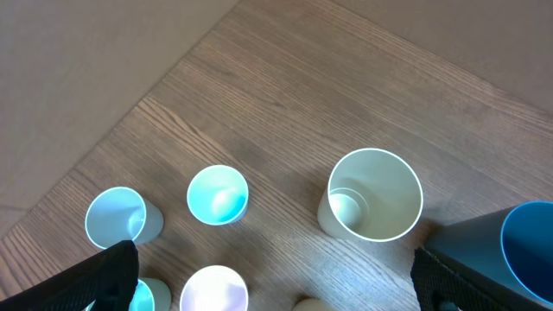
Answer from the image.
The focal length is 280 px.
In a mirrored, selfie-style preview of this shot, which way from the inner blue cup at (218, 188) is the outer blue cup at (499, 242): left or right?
left

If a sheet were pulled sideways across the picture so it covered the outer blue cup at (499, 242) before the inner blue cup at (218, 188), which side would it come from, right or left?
right

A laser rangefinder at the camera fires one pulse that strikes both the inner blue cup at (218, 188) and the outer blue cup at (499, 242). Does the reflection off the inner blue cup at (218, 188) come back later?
yes

